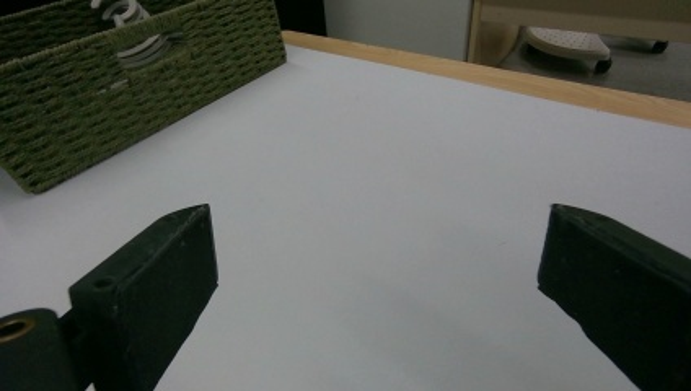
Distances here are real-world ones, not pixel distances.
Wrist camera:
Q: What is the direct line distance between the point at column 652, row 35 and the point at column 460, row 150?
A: 48 in or so.
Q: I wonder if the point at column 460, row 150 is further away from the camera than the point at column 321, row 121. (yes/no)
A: No.
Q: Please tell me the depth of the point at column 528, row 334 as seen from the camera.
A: Roughly 8 in.
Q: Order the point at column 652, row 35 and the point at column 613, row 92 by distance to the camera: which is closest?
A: The point at column 613, row 92 is in front.
